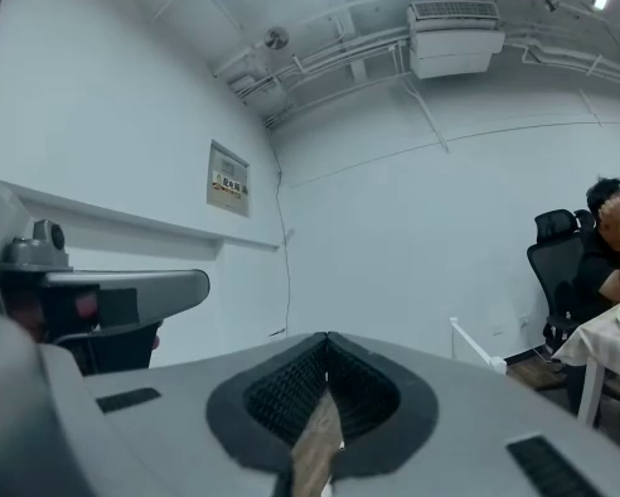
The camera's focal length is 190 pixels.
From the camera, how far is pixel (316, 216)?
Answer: 5.7 feet
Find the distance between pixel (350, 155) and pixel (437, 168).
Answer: 2.6 feet
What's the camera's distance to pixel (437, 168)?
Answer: 4.3 feet
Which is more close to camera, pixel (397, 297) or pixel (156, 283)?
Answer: pixel (156, 283)
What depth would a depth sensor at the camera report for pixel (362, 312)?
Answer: 4.9 feet
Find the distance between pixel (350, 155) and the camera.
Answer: 5.4 feet
